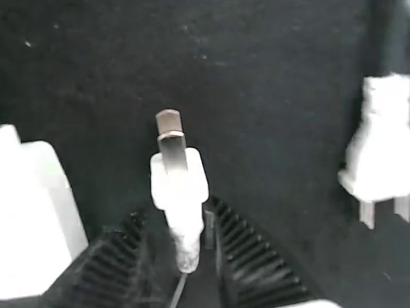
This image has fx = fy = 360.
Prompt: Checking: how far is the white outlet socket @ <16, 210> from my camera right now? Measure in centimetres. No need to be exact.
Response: The white outlet socket @ <16, 210> sits about 11 cm away.

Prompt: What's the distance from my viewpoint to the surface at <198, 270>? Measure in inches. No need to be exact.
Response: Roughly 6 in from the viewpoint.

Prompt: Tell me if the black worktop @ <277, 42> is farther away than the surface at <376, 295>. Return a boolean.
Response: false

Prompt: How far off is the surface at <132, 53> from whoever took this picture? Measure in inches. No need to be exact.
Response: I'd say 4 in.

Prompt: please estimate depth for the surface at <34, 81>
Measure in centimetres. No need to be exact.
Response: 11 cm from the camera.

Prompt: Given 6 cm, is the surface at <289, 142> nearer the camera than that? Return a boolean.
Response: false

